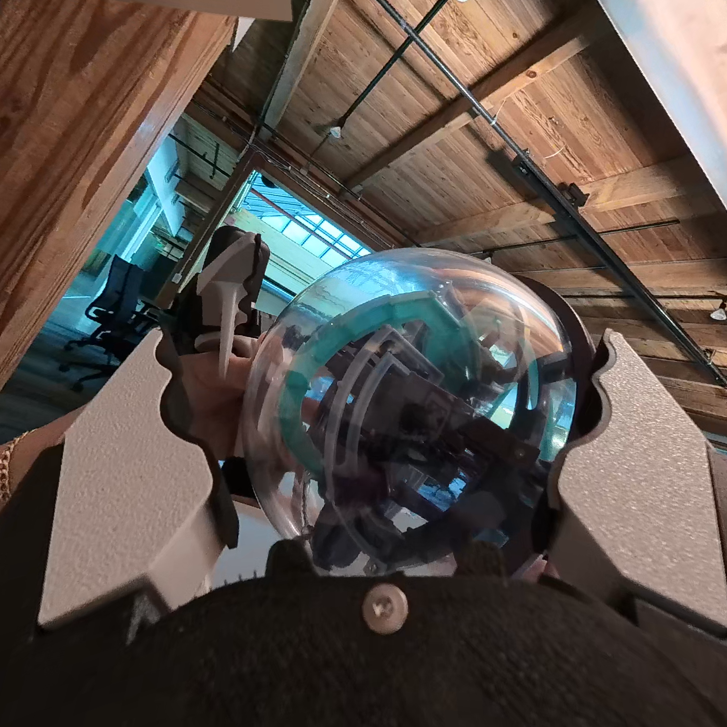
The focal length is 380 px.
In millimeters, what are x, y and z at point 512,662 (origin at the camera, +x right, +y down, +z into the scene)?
(18, 35, 46)

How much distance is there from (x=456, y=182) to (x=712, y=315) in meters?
2.90

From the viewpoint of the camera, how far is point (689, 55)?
1431mm

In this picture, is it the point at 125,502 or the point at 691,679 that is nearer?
the point at 691,679

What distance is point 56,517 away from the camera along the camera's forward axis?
6.9 cm

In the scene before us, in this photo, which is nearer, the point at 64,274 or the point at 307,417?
the point at 307,417

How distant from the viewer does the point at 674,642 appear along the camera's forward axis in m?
0.05

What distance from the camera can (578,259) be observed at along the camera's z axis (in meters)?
4.20

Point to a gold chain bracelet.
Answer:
[4,469]

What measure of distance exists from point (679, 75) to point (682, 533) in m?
2.19

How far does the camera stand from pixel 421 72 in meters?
2.98

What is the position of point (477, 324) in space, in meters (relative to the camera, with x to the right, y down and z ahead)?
(0.039, -0.013, 0.125)

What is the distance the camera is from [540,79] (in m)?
2.49

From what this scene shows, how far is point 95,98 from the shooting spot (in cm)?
50.1

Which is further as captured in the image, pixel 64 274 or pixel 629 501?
pixel 64 274

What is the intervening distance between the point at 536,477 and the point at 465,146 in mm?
4092

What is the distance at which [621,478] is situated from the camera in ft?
0.23

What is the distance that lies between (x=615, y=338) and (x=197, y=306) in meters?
0.20
